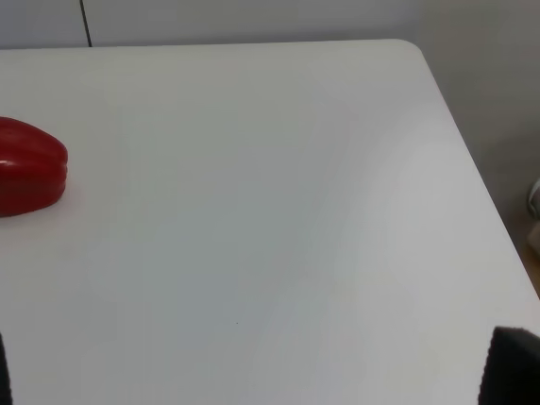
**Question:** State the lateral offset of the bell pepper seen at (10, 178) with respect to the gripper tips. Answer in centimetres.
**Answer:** 18.2cm left, approximately.

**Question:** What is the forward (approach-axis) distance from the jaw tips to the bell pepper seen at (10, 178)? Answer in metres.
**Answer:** The bell pepper seen at (10, 178): 0.339m.

